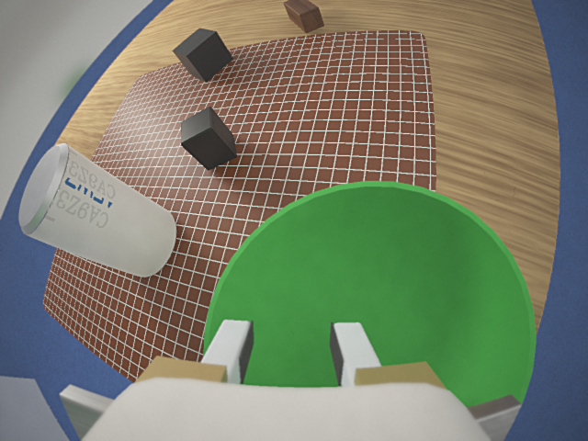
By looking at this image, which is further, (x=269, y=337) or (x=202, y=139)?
(x=202, y=139)

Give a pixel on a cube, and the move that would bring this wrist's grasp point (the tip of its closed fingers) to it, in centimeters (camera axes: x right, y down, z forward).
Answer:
(203, 54), offset (-10.3, -23.9, 16.3)

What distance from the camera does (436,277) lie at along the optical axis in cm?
14.6

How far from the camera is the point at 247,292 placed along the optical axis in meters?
0.154

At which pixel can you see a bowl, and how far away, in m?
[384,283], 0.164 m

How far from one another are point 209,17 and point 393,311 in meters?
0.518

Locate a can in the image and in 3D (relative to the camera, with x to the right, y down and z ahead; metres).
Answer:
(95, 215), at (-0.126, -0.003, 0.152)

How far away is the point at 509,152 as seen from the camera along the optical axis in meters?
0.169

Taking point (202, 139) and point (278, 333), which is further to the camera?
point (202, 139)

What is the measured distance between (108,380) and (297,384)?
1.532 meters

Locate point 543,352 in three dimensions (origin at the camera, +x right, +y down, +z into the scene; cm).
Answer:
(84.2, 44.5, 63.6)

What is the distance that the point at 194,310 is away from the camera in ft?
0.663

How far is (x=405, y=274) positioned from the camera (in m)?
0.159

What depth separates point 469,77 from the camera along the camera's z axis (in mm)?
202

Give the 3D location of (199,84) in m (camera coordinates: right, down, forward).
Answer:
(-0.115, -0.167, 0.312)

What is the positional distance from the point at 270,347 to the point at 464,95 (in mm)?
244

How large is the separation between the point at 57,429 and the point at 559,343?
2640 millimetres

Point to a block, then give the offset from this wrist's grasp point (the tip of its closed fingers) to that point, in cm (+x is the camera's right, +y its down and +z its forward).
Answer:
(208,139), offset (-6.7, -11.3, 9.6)

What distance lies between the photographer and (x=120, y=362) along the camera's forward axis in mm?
206

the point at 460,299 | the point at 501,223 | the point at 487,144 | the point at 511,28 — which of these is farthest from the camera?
the point at 511,28

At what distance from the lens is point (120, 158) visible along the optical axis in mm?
312
